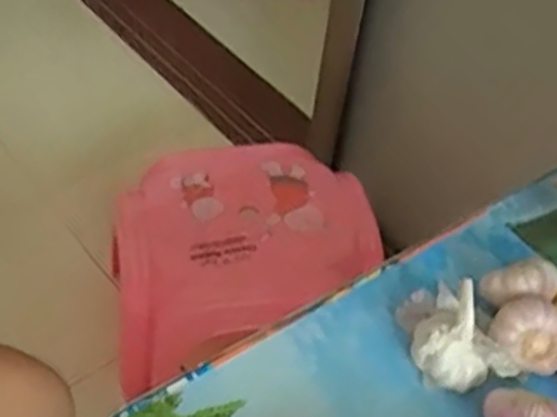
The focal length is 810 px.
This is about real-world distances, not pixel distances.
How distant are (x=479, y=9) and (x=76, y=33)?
0.885 m

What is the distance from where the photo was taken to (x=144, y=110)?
1.505 metres

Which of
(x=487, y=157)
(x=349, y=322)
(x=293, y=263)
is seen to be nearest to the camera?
(x=349, y=322)

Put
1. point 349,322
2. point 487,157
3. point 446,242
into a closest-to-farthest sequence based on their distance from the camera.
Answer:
point 349,322
point 446,242
point 487,157

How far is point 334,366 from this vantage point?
22.76 inches

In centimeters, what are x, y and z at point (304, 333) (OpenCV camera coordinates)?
(1.9, 9.2, 59.4)

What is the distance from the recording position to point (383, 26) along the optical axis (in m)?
1.070

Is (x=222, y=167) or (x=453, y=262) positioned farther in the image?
(x=222, y=167)

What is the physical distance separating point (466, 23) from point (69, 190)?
0.768 m

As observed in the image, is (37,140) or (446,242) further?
(37,140)

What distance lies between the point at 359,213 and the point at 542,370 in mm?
493

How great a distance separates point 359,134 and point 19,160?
0.697 metres

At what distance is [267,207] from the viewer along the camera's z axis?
3.435 ft

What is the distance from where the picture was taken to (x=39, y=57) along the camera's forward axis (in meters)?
1.595

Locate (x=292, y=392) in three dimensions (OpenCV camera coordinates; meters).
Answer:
(0.009, 0.127, 0.558)

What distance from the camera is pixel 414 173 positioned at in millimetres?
1158

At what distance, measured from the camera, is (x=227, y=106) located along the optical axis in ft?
5.388

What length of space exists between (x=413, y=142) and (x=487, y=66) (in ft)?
0.470

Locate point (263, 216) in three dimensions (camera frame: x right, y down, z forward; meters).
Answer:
(-0.019, 0.010, 1.033)

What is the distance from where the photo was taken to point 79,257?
1.433 metres

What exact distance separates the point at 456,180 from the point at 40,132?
0.804 meters

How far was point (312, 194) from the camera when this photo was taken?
1.070m

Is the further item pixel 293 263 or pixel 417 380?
pixel 293 263
